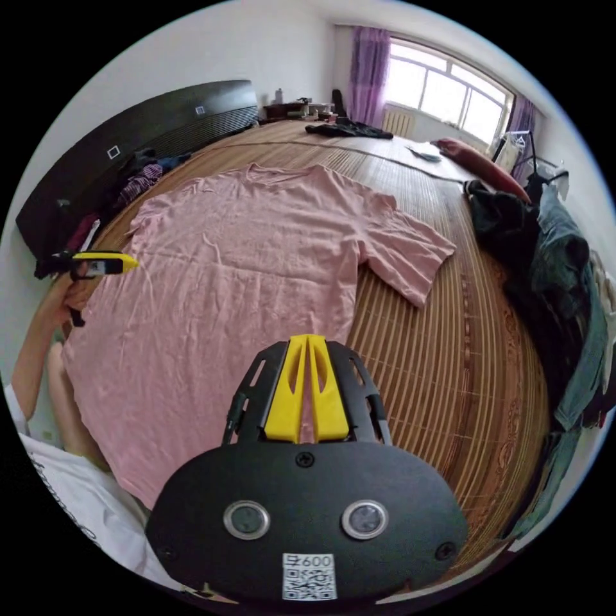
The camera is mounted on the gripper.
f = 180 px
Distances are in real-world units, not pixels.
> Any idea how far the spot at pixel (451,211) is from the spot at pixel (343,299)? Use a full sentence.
From the spot at pixel (451,211) to the spot at pixel (343,299) it is 21.3 inches.
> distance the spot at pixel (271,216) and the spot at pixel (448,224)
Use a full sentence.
The spot at pixel (448,224) lies at a distance from the spot at pixel (271,216) of about 19.9 inches.
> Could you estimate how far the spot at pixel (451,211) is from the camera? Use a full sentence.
Looking through the camera, the spot at pixel (451,211) is about 16.8 inches away.
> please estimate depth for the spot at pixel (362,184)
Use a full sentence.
The camera is separated from the spot at pixel (362,184) by 18.2 inches.
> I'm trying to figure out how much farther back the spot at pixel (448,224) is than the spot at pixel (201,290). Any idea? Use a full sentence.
From the viewpoint, the spot at pixel (448,224) is farther than the spot at pixel (201,290) by approximately 2.8 inches.
